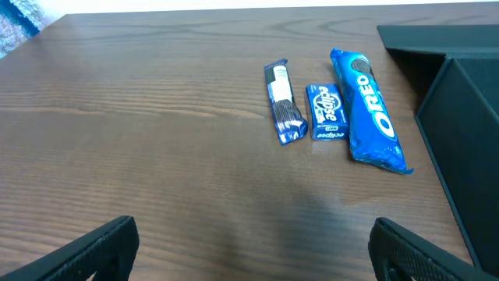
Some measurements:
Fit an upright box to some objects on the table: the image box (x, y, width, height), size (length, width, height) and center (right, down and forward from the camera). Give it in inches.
- dark blue snack bar: [264, 59, 44, 86]; [5.0, 1.3, 1.1]; [1.6, -2.0, 12.4] in

